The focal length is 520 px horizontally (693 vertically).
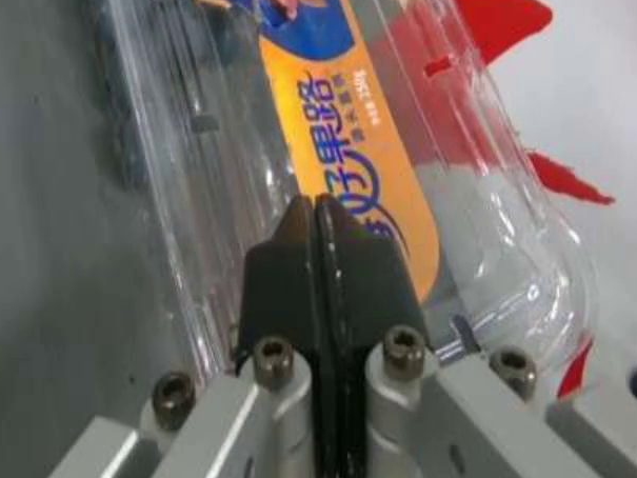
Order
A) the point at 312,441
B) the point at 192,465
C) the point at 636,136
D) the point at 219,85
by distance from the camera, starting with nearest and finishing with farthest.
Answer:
the point at 192,465
the point at 312,441
the point at 219,85
the point at 636,136

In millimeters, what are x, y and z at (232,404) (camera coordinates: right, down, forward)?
(-14, 20, 85)

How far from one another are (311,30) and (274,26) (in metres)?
0.013

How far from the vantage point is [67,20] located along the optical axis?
0.516ft

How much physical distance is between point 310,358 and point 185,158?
0.075 meters

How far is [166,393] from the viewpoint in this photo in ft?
0.316

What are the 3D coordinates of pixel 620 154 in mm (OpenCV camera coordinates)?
(137, -30, 244)

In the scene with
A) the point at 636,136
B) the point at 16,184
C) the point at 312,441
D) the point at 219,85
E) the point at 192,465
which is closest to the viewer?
the point at 192,465

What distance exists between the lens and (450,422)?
0.279 ft

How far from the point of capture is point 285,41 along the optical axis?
168 millimetres

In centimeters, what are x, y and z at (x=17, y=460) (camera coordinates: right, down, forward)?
(-6.5, 3.6, 10.7)

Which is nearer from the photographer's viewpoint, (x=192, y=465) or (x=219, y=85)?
(x=192, y=465)

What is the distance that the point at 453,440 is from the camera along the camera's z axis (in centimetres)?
8.5

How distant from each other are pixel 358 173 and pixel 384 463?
0.079m

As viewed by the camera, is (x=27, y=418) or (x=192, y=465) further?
(x=27, y=418)

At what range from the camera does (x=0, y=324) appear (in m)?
0.113

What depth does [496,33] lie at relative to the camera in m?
0.280

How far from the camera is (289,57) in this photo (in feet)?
0.550

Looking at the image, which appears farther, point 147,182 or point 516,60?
point 516,60

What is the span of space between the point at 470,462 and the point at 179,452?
44 millimetres

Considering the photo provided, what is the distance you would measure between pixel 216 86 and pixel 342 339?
0.085m

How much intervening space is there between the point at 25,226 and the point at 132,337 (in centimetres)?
3.6

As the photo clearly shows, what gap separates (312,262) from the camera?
0.393 feet
